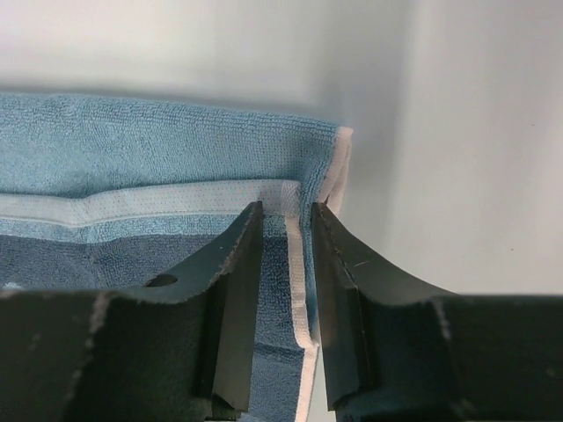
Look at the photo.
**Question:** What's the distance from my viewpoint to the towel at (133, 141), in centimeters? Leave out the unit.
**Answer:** 19.9

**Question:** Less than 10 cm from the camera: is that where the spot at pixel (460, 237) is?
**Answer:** no

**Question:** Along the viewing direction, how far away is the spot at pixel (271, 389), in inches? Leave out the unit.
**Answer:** 8.1

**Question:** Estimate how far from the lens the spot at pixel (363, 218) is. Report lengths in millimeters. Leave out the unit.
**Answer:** 171

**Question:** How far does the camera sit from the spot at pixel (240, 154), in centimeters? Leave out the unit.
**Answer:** 17.9

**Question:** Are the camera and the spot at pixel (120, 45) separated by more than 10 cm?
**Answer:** yes

